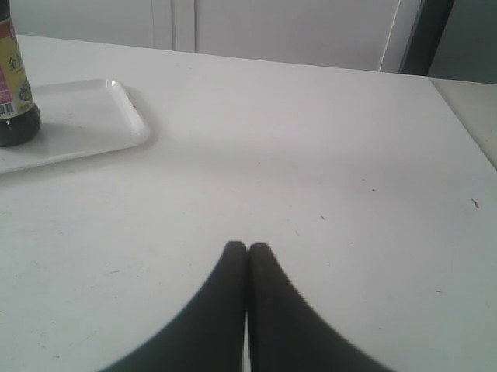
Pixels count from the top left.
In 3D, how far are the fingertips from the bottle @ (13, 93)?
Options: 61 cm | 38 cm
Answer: 38 cm
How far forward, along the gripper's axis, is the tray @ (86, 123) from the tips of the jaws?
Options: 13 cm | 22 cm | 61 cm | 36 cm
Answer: 36 cm
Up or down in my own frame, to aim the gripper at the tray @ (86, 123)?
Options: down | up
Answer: down
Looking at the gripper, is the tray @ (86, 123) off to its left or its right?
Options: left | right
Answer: left
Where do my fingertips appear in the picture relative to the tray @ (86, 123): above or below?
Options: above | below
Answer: below
